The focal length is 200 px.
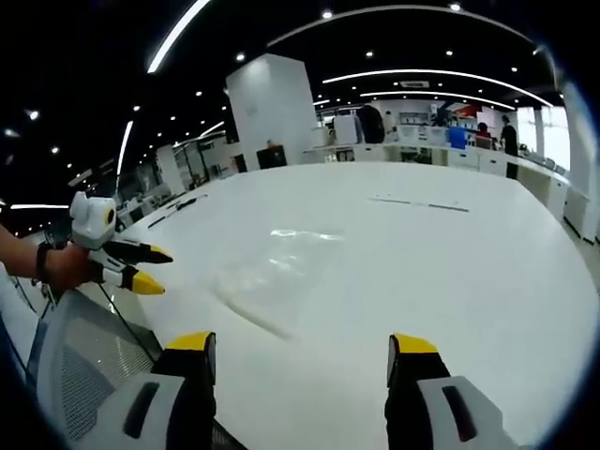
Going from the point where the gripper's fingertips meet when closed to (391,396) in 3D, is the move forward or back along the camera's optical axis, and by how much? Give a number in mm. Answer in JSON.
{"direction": "back", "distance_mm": 66}

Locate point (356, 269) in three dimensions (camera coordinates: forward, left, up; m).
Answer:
(0.289, -0.084, -0.048)

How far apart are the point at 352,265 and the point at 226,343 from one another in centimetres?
21.4

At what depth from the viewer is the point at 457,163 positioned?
1.592 metres

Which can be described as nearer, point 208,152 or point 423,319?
point 423,319

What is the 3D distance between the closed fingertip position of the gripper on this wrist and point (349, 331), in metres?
0.097

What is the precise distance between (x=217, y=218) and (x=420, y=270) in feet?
2.007

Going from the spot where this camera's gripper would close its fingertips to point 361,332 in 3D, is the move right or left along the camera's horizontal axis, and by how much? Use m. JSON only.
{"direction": "right", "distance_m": 0.056}

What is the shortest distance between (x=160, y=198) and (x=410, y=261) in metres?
5.571

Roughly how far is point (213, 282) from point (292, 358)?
0.211 m

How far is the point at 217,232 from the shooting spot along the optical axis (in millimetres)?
530

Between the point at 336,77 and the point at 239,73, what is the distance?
2.940 m

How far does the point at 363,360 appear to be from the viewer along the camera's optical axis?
0.536ft

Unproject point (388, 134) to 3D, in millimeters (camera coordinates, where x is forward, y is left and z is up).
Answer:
(2106, -1127, 1336)

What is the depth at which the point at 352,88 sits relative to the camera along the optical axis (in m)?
4.271

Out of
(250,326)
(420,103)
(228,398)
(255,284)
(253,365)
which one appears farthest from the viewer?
(420,103)

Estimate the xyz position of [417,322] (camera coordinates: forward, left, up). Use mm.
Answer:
(182, -133, -97)

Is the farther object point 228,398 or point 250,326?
point 250,326

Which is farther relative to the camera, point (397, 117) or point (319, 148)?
point (397, 117)

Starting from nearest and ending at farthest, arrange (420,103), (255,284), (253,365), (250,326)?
(253,365) → (250,326) → (255,284) → (420,103)

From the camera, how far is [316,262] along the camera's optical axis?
324mm

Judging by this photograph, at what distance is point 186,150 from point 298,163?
4076 millimetres

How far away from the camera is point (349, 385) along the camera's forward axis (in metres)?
0.143

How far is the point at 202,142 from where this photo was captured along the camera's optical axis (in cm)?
470.9

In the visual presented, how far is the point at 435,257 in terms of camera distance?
10.46 inches

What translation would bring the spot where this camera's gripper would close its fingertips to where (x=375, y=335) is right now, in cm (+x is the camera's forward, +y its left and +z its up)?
(5.8, -7.0, -5.1)

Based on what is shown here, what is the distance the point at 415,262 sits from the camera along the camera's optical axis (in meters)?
0.269
